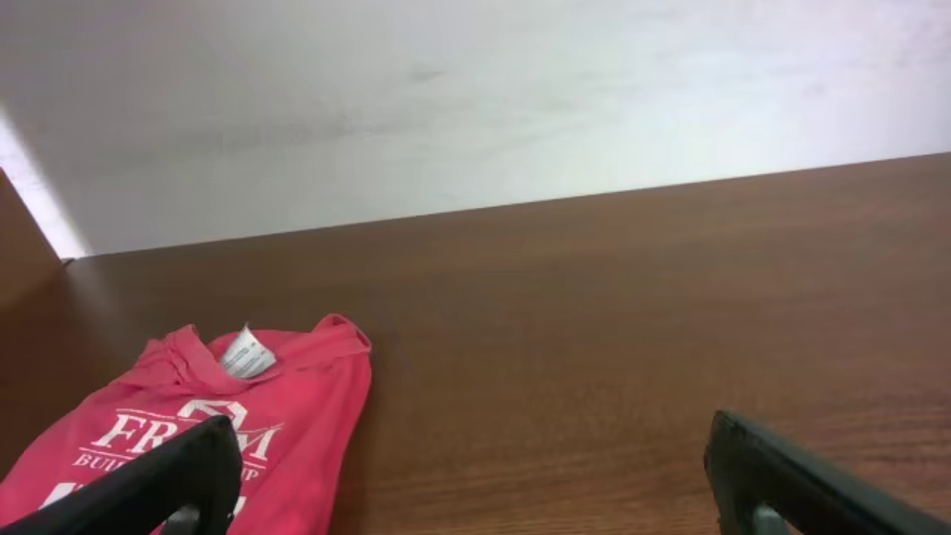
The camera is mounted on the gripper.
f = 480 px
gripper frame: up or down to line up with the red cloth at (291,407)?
down

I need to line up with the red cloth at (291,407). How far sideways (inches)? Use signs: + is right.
-4.6

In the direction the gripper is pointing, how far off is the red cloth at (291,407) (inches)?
6.5

